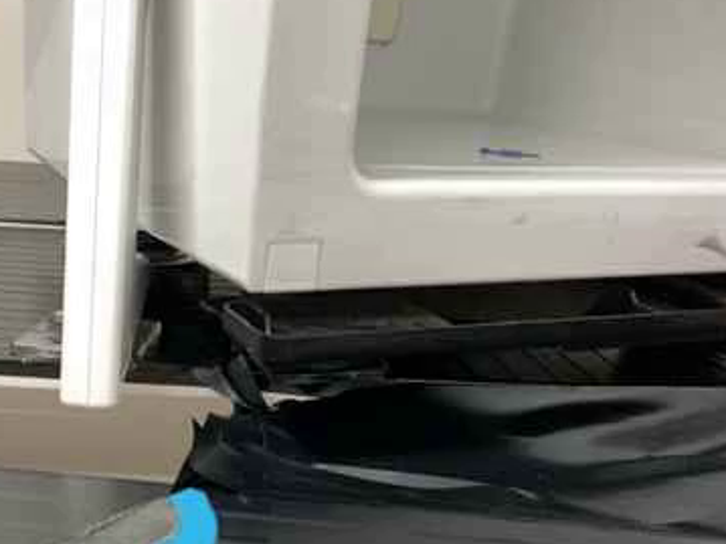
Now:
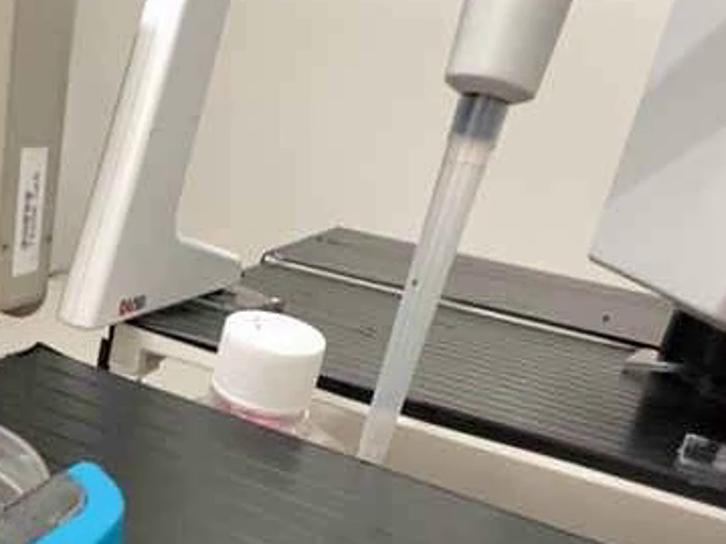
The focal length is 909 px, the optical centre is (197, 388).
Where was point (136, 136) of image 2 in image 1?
out of view
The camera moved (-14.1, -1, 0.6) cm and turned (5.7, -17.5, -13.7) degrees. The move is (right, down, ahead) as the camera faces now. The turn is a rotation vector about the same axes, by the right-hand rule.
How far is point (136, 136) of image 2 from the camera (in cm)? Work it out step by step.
Same point in image 1: out of view, so can't triangulate
Depth ≈ 38.0 cm
